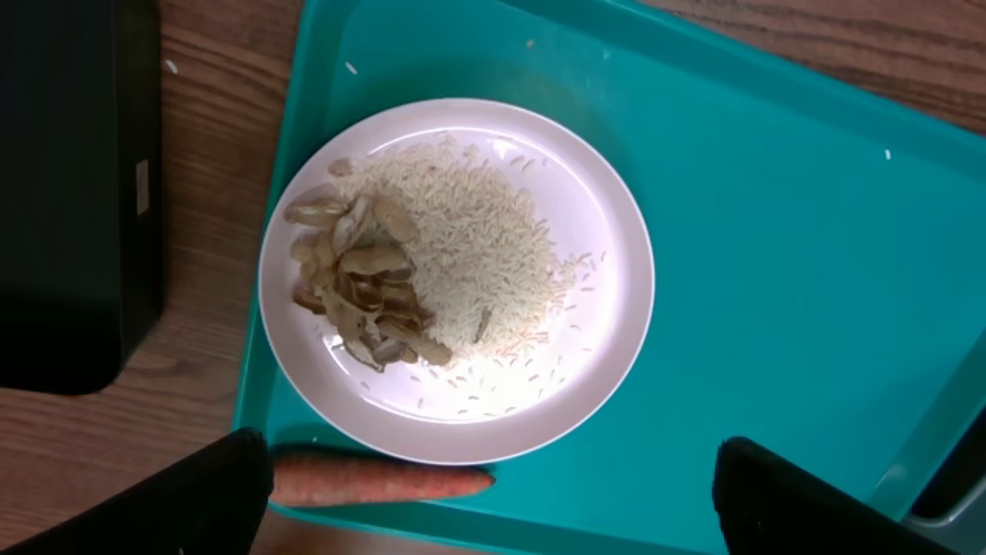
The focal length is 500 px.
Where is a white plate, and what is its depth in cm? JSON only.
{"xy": [402, 413], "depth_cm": 27.5}
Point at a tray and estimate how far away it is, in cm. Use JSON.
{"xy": [809, 190], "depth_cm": 25.3}
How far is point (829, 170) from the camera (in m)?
0.25
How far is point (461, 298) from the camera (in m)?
0.24
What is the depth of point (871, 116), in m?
0.23
